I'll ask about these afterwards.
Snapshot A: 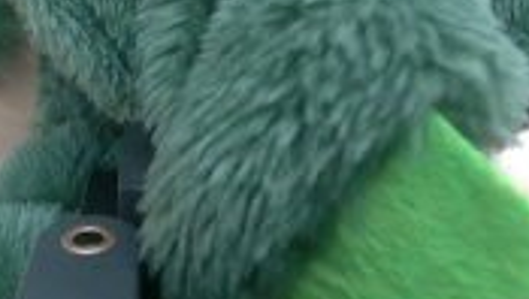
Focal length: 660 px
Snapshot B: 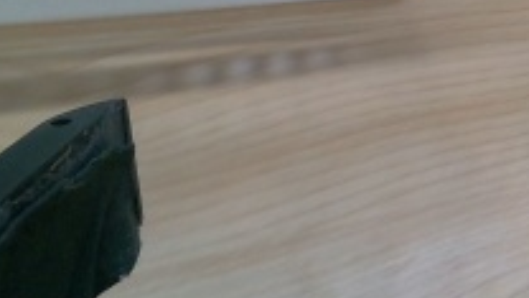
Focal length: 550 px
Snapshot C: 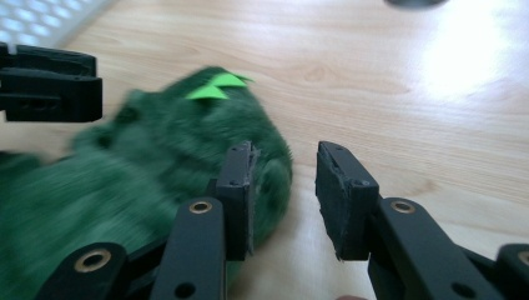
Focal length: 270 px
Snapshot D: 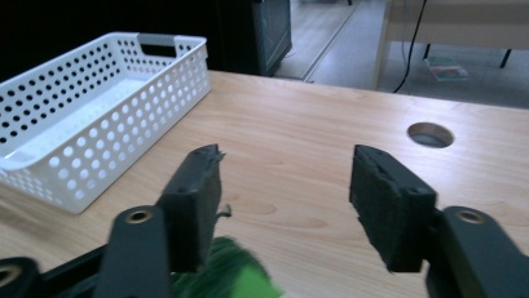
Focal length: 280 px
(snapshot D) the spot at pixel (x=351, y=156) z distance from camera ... 32 cm
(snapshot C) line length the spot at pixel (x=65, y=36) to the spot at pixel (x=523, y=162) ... 39 cm
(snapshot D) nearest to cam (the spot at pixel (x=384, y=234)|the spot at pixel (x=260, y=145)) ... The spot at pixel (x=384, y=234)
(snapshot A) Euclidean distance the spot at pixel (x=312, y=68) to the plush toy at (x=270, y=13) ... 1 cm
